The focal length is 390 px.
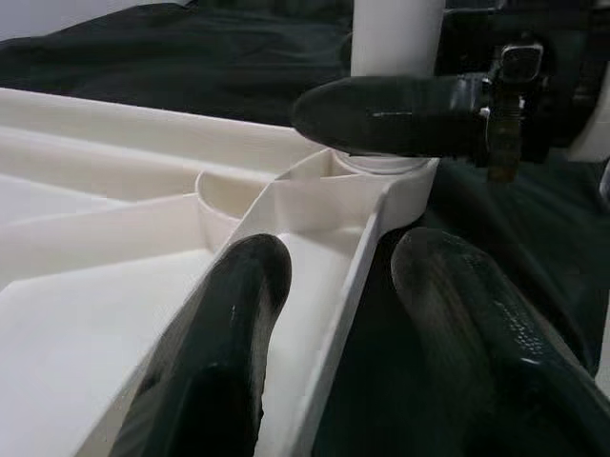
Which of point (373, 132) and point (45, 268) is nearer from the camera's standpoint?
point (373, 132)

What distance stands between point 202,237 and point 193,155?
0.048m

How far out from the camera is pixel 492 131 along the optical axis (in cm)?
12.2

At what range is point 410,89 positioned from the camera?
12.7 cm

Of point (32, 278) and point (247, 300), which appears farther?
point (32, 278)

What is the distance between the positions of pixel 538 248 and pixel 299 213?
0.417 feet

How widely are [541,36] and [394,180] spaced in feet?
0.239

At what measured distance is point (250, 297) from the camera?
68mm

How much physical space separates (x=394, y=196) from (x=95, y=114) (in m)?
0.167

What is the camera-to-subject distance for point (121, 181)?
8.75 inches

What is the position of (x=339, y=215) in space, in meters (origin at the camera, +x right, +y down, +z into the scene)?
(0.013, -0.005, 0.182)

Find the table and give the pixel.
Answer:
(334, 287)

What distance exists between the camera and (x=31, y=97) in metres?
0.216

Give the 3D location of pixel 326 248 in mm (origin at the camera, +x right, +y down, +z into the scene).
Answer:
(7, 10, 177)

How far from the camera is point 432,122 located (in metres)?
0.126

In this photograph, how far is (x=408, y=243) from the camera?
0.301 feet

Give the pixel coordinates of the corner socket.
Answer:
(381,171)

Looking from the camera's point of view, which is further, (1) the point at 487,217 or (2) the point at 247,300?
(1) the point at 487,217

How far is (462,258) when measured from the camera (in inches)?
2.96
